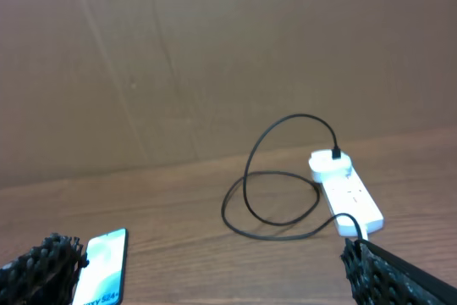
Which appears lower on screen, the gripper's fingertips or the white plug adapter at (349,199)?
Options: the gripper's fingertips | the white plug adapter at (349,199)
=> the gripper's fingertips
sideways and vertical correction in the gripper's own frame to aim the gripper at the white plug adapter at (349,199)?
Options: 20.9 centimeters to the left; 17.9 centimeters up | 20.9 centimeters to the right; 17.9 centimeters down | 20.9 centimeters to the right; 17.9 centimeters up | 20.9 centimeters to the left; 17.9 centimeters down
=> 20.9 centimeters to the right; 17.9 centimeters down
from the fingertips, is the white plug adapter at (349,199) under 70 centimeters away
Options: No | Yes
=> Yes
